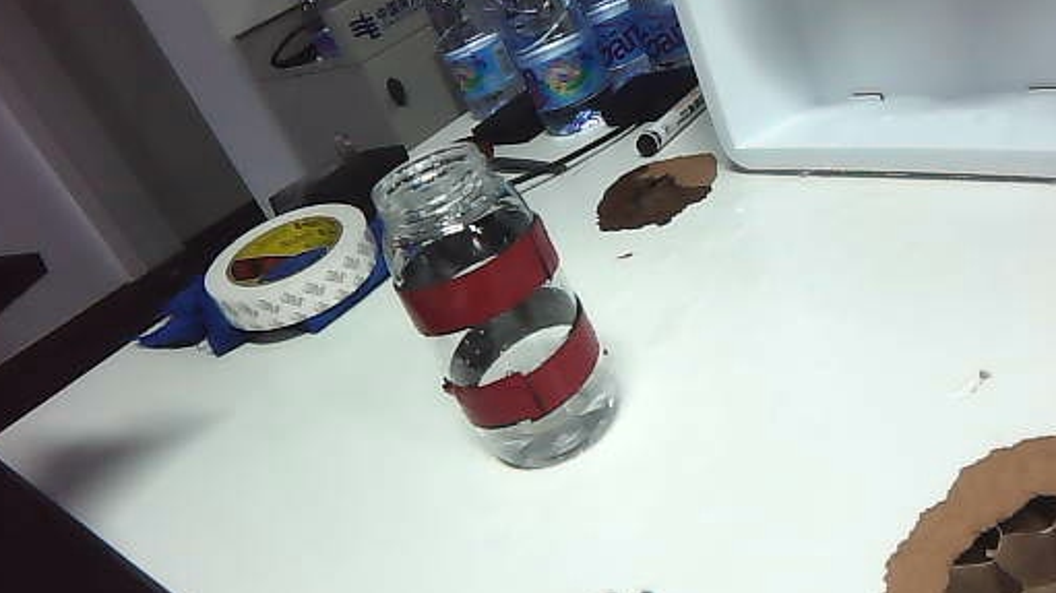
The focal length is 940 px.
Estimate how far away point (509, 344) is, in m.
0.360
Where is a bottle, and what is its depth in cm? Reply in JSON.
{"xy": [550, 38], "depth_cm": 73.2}
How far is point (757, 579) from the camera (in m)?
0.305
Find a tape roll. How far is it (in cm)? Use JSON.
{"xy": [313, 255], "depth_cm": 63.6}
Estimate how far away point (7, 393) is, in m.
3.420
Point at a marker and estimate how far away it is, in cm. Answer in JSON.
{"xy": [656, 135], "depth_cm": 65.2}
